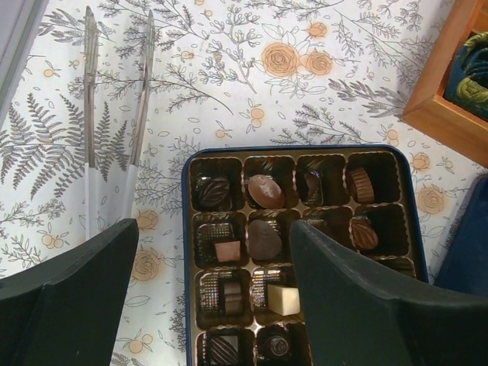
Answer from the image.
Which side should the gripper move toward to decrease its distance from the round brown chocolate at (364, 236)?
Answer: right
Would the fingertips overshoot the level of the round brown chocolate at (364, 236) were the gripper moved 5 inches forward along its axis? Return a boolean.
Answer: true
